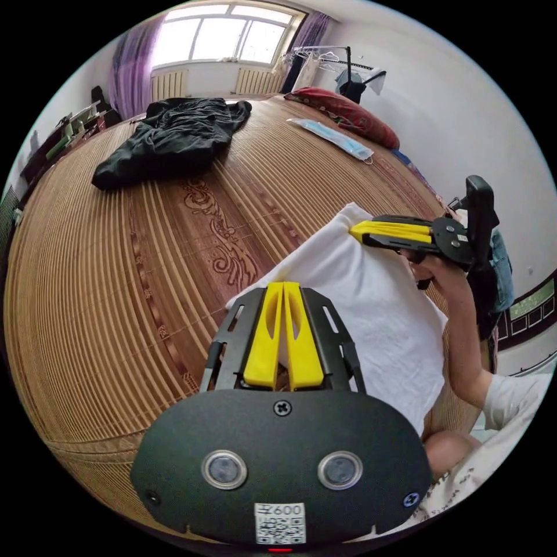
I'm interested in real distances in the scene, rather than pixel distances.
The straight-line distance between point (380,376) and point (401,231) is 21.3cm.
The Euclidean distance from point (157,378) to point (368,172) measures 69.0cm.
Point (277,184) lies at a distance from point (293,254) of about 16.1cm.
